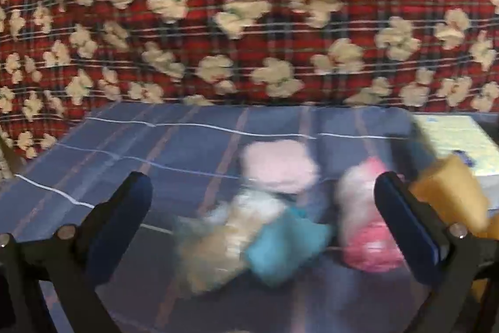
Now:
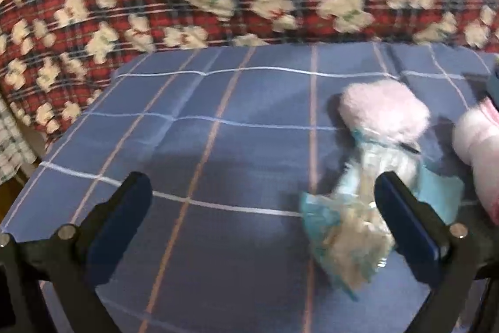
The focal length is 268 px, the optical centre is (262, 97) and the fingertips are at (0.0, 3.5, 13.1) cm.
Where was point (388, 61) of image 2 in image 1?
[309, 124]
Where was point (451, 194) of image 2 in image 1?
[317, 238]
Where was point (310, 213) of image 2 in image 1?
[178, 232]
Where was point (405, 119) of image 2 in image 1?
[287, 173]
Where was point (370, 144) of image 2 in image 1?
[244, 189]
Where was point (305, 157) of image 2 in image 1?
[201, 195]
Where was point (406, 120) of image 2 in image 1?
[288, 174]
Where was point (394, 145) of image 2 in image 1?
[268, 193]
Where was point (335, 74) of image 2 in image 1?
[255, 133]
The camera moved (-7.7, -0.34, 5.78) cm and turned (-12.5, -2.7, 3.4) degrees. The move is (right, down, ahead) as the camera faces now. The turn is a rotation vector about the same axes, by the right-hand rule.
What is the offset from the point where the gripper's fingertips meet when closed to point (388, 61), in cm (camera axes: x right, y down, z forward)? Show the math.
Match in image 1: (309, 124)
Lens distortion: too large to triangulate
Estimated depth ≈ 32.3 cm
Right of the camera ≈ 16.7 cm
Down from the camera ≈ -4.7 cm
Offset = (right, down, depth) − fingertips = (16.7, -4.7, 32.3) − (0.0, 3.5, 13.1) = (16.7, -8.2, 19.2) cm
Would the fingertips close on that exact spot? no
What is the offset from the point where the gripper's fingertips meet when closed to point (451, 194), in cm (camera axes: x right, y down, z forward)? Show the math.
Match in image 1: (317, 238)
Lens distortion: too large to triangulate
Estimated depth ≈ 13.8 cm
Right of the camera ≈ 12.7 cm
Down from the camera ≈ 6.5 cm
Offset = (right, down, depth) − fingertips = (12.7, 6.5, 13.8) − (0.0, 3.5, 13.1) = (12.7, 3.0, 0.7) cm
Would the fingertips close on that exact spot? no
